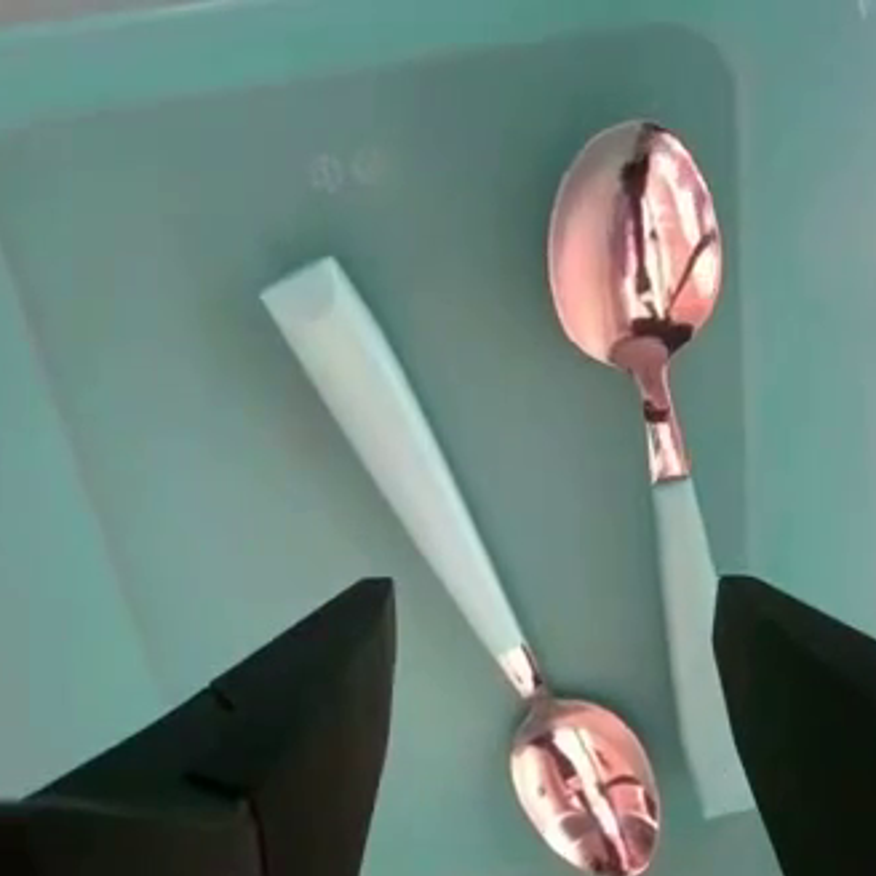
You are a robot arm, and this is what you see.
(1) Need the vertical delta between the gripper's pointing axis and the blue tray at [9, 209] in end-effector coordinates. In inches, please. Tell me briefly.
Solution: Around 1.7 inches up, I think.
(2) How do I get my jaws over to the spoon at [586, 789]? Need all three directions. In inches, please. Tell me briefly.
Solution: Approximately 0.5 inches right, 4.3 inches down and 3.9 inches forward.
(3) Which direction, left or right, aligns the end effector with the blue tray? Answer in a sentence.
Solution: The answer is left.
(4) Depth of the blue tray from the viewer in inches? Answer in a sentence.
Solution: I'd estimate 7.5 inches.
